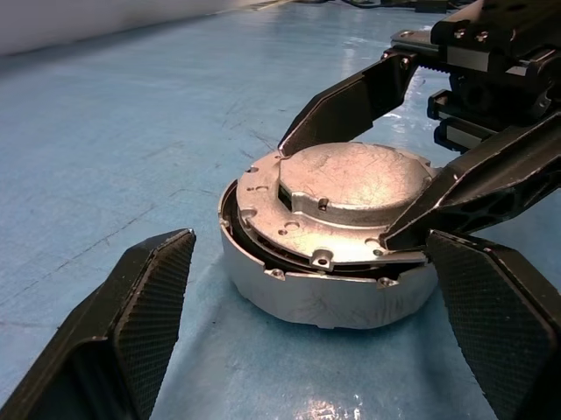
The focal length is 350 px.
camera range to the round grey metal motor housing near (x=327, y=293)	10.6 cm
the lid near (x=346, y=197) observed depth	12.1 cm
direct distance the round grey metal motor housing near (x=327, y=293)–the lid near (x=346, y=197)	3.5 cm
